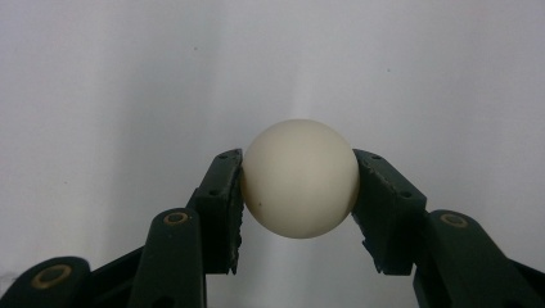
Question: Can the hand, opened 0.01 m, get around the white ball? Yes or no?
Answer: no

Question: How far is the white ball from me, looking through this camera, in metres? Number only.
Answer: 0.074

